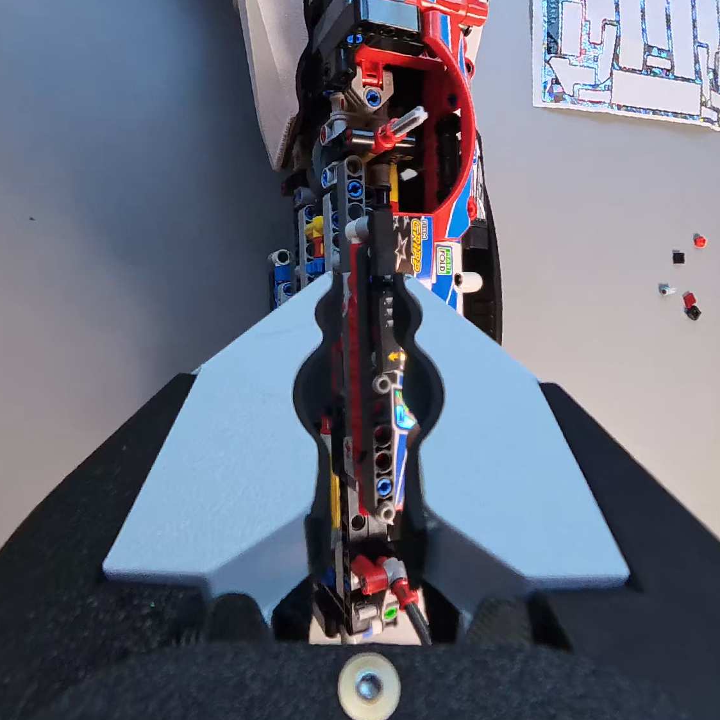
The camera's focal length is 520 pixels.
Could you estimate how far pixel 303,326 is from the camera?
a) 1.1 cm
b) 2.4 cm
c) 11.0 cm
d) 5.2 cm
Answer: c
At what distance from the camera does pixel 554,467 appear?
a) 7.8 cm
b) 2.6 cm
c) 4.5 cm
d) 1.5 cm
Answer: a
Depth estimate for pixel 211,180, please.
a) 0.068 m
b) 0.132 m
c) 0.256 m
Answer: c
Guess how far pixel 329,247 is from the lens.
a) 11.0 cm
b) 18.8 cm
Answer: b
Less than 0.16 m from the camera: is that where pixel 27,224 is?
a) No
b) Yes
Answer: a
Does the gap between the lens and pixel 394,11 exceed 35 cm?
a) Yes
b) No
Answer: b
